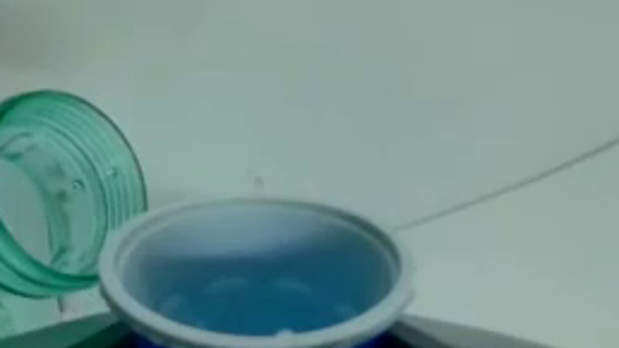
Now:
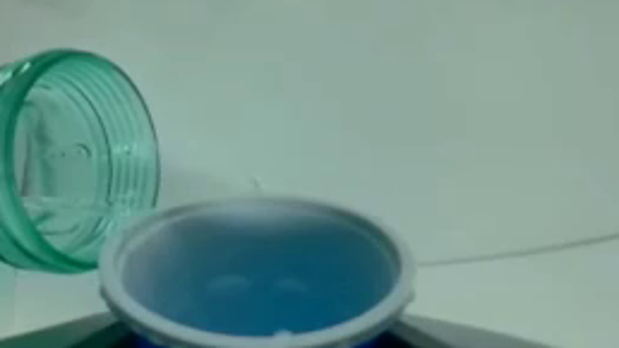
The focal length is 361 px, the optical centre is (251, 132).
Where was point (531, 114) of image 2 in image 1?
[508, 36]
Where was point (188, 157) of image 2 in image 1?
[189, 173]
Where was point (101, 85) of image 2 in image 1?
[71, 117]
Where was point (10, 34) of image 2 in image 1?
hidden
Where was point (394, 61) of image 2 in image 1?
[359, 26]
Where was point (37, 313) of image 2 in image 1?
out of view
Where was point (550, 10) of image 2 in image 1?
out of view
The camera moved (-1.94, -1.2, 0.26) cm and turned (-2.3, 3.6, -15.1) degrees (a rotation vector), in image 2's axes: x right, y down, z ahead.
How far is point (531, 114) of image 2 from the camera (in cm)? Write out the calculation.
Same point in image 1: (508, 36)
Lens distortion: too large to triangulate
Depth by eye ≈ 17.8 cm
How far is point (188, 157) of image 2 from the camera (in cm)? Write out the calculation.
Same point in image 1: (189, 173)
Lens distortion: small
Without the rotation = (189, 173) rotated by (2.3, -3.6, 15.1) degrees = (159, 138)
Shift in x = 159 − 188 = -29 px
Pixels from centre = 159 − 251 = -92 px
Depth = (focal length × move right − pixels from centre × move ahead) / shift = (361 × (-1.94) − (-92) × 0.26) / (-29) = (-700.34 − (-23.92)) / (-29) = -676.42 / (-29) = 23.3 cm
